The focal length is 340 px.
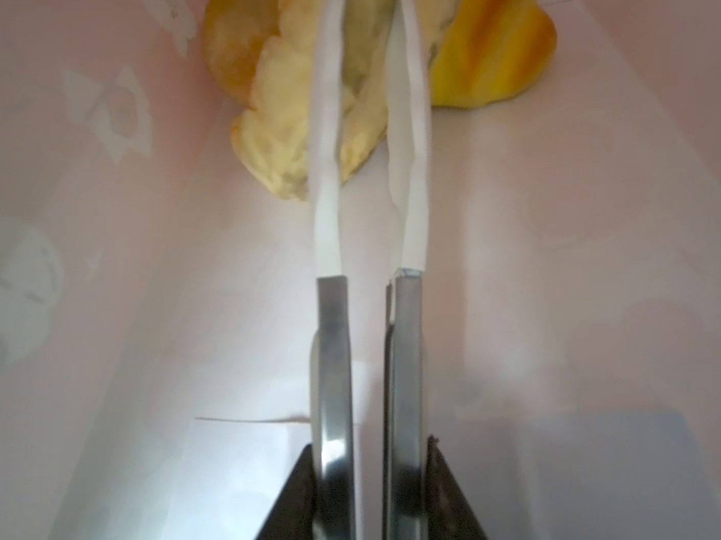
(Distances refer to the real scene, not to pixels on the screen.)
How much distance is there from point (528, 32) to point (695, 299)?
5.85 inches

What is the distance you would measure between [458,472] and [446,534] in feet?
0.365

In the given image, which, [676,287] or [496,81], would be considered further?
[496,81]

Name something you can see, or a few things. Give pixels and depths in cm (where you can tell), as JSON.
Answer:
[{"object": "duller golden roll", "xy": [220, 35]}, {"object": "striped golden roll", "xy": [491, 45], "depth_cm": 17.9}]

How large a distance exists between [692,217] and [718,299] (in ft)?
0.120

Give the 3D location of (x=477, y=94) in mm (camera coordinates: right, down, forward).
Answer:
(62, -89, 180)

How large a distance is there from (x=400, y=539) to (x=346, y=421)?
0.090 ft

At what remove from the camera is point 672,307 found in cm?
15.3

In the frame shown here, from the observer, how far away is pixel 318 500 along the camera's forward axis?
7.3cm

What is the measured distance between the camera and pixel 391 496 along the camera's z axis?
0.264 feet

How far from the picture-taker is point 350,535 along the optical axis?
76 mm

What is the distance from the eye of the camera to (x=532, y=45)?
17.8cm

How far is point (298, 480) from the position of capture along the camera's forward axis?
0.075 meters

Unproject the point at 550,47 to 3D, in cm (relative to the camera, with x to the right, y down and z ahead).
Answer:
(10.2, -11.2, 17.8)

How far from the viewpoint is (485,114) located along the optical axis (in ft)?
0.608

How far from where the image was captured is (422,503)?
8.0 cm
